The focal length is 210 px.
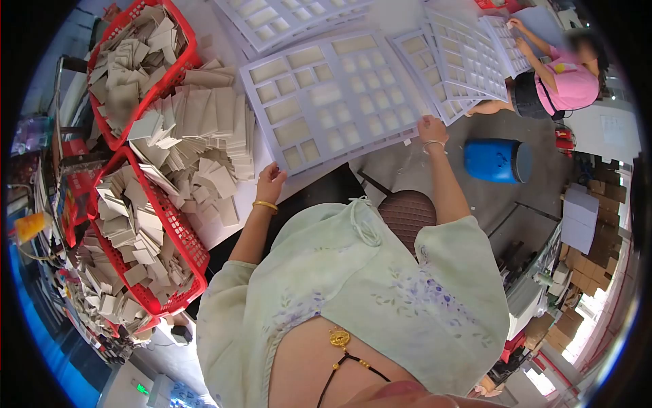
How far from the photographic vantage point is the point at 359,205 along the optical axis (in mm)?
406

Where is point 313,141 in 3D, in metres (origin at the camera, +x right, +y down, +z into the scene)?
(-0.035, -0.169, 0.534)

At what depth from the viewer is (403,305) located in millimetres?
207

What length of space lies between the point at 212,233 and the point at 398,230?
1.904 feet

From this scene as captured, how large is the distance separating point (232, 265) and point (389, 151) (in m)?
1.27

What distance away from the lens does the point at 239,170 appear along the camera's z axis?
0.54 metres

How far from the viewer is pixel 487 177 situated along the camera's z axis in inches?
45.33

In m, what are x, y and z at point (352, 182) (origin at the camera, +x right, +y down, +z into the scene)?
(0.089, -0.080, 0.720)

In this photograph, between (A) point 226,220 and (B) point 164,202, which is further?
(A) point 226,220

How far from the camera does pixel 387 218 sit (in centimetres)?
81.5

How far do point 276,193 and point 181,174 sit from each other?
30.8 cm

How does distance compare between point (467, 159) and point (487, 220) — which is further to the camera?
point (487, 220)

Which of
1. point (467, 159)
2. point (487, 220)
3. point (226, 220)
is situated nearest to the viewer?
point (226, 220)

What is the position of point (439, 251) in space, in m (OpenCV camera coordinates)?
(0.198, 0.080, 0.322)

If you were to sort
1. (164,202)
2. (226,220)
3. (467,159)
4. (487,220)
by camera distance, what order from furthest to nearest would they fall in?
(487,220) → (467,159) → (226,220) → (164,202)

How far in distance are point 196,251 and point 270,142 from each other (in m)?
0.37

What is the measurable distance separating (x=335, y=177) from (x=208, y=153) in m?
0.42

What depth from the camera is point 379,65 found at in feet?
1.63

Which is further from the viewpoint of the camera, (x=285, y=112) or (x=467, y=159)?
(x=467, y=159)

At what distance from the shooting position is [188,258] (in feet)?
1.40

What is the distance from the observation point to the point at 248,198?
58.5 cm

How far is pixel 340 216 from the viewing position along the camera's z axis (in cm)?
39.7

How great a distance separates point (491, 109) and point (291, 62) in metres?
1.49
